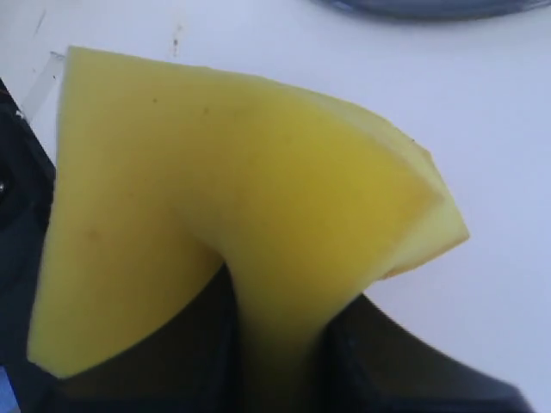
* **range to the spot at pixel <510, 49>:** 183 millimeters.
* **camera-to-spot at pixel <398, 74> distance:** 204 millimeters.
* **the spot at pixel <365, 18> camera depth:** 211 millimeters.
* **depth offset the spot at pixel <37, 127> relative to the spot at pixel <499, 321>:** 143 millimeters.
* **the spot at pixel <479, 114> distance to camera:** 187 millimeters.
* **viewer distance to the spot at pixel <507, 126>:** 182 millimeters.
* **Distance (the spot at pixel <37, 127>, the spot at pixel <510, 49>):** 313 millimeters.
